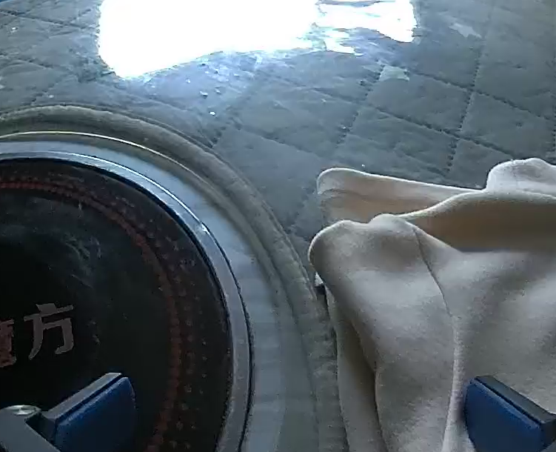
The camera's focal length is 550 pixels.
Prompt: Which is farther away in this picture, the point at (218, 152) or the point at (552, 321)?
Response: The point at (218, 152) is more distant.

Prompt: how far between the point at (218, 152) and the point at (272, 444)
Roughly is fine.
Response: About 6 in apart.

Prompt: What is the Euclidean distance between the point at (309, 39) and the point at (30, 364)? Roughly is fine.
Response: Close to 10 in.

Prompt: Distance from the point at (66, 274) to the point at (366, 98)? Roughly is fine.
Response: My estimate is 7 in.

Prompt: Could you check if the point at (366, 98) is closer to the camera than 30 in? Answer yes or no.
Response: yes

